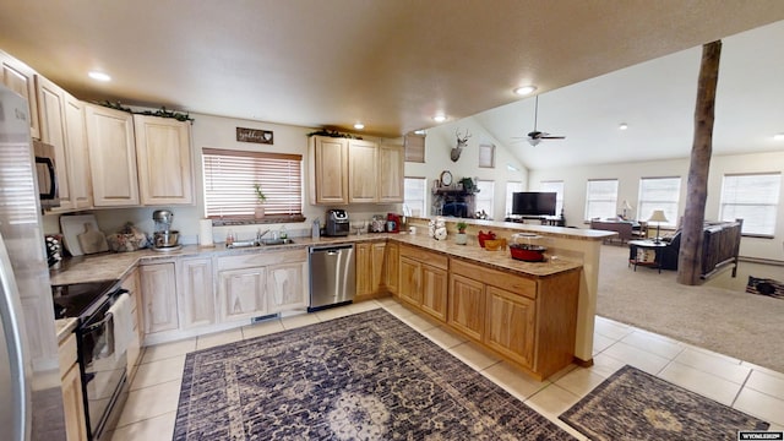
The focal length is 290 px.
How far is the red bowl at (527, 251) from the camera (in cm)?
272.1
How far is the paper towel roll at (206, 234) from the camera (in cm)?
345.3
